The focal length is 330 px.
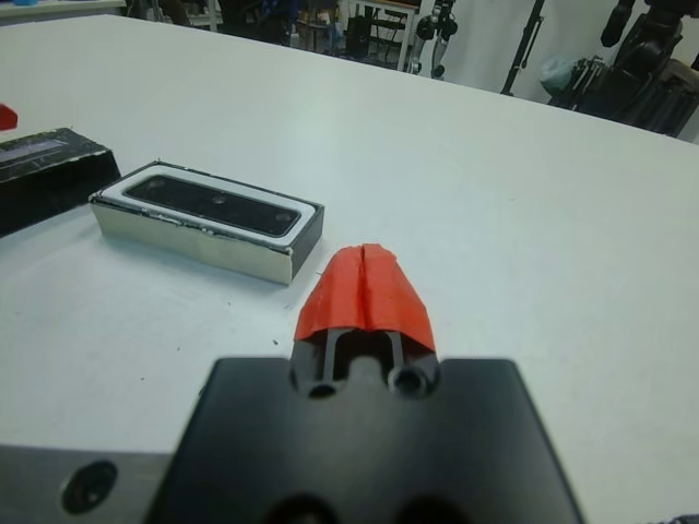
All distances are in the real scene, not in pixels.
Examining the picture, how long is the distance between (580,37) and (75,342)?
328.2cm

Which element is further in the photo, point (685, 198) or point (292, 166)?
point (685, 198)

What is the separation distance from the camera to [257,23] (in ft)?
7.66

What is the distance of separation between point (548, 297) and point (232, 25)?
9.863ft

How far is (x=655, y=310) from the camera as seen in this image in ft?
0.63

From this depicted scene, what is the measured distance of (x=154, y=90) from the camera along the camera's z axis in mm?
342

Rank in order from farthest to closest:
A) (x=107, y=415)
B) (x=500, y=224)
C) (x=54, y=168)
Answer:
(x=500, y=224), (x=54, y=168), (x=107, y=415)

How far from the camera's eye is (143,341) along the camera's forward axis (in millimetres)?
126

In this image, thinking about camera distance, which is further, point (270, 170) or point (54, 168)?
point (270, 170)

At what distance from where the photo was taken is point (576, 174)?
1.113 feet

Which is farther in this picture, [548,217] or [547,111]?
[547,111]

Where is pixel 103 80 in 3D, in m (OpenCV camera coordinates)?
(-0.278, -0.219, 0.346)

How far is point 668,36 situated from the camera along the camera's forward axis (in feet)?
3.93

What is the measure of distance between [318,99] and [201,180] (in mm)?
275

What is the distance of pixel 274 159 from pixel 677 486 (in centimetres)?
29.3

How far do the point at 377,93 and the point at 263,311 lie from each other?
1.407ft

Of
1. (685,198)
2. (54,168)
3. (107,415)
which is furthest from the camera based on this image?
(685,198)

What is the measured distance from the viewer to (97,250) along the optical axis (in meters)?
0.16

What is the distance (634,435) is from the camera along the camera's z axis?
0.13 meters

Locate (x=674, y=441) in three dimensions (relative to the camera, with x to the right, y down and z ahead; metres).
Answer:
(0.129, 0.065, 0.129)

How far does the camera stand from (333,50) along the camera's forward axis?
2955 mm

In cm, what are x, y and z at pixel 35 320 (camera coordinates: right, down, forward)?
(-12.7, 1.5, 12.5)

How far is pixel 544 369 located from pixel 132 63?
550 mm
